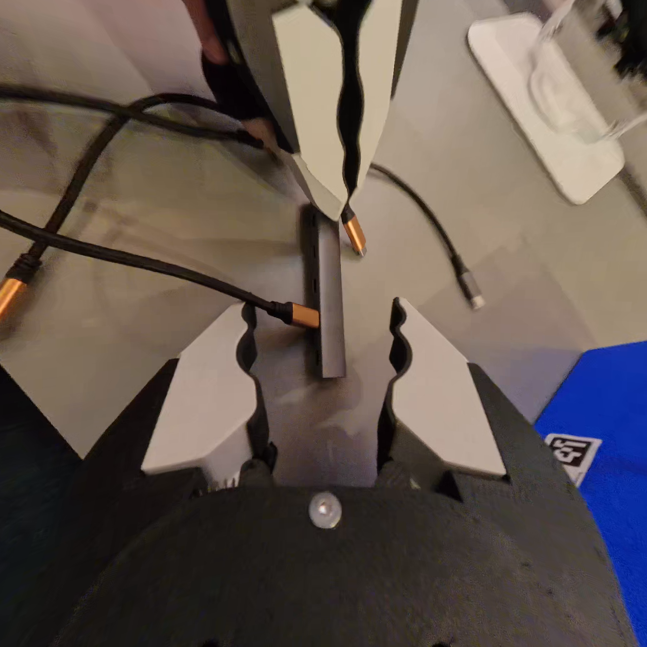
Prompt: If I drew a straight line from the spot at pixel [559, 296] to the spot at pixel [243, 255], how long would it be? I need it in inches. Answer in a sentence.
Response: The spot at pixel [243, 255] lies at a distance from the spot at pixel [559, 296] of about 11.2 in.

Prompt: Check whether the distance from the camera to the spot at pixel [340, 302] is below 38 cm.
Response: yes

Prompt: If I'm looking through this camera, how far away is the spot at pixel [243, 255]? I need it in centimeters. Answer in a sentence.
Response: The distance from the camera to the spot at pixel [243, 255] is 15.9 cm.

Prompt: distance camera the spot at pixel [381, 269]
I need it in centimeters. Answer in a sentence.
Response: In camera coordinates, the spot at pixel [381, 269] has a depth of 19.2 cm.

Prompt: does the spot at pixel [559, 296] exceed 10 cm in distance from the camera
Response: yes

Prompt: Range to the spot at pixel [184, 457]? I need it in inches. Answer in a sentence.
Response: Looking through the camera, the spot at pixel [184, 457] is about 2.4 in away.

